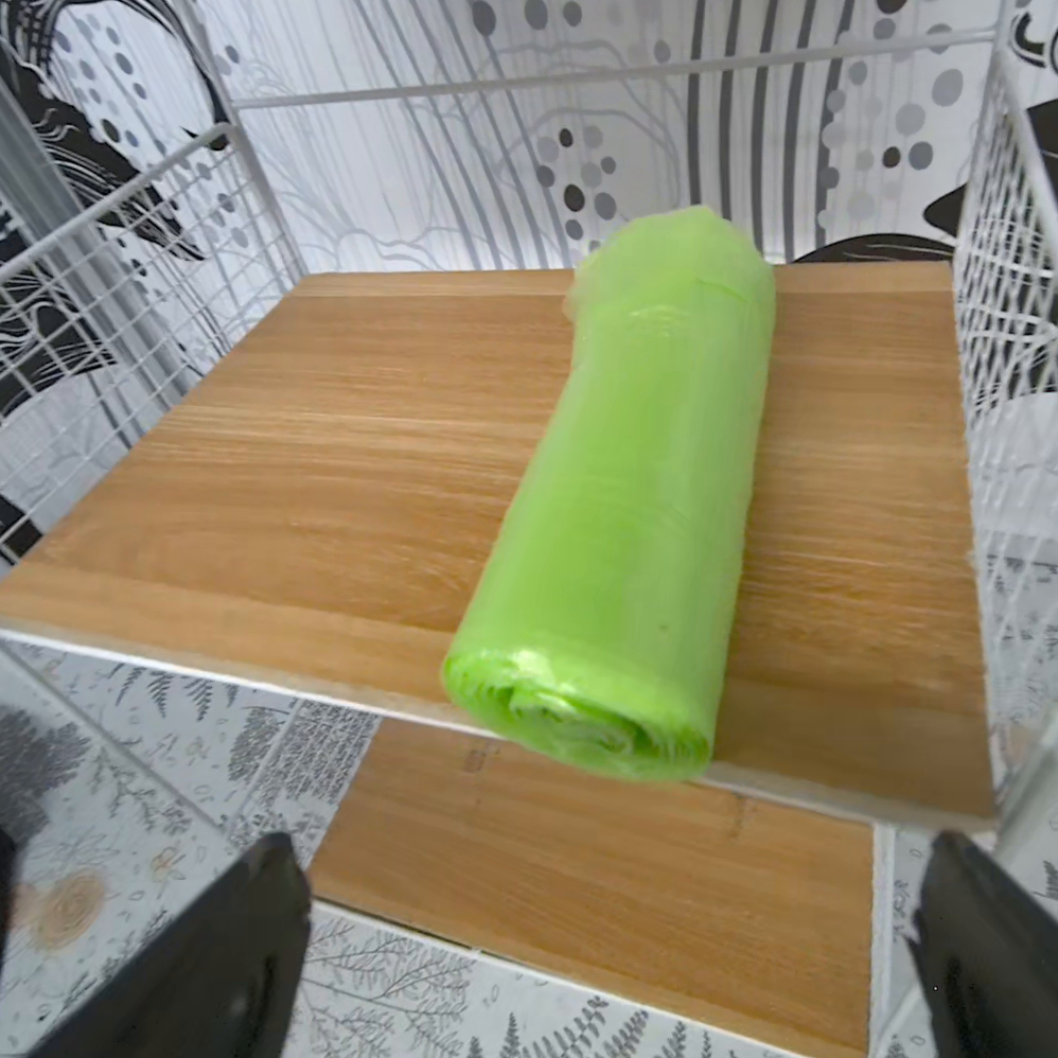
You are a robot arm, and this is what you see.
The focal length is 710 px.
Question: Which is the more distant of the stickered green roll seen at 589,647 and the bottom board seen at 688,899?
A) the stickered green roll
B) the bottom board
Answer: B

Question: Am I right that the stickered green roll seen at 589,647 is wider than 2 cm?
A) No
B) Yes
Answer: B

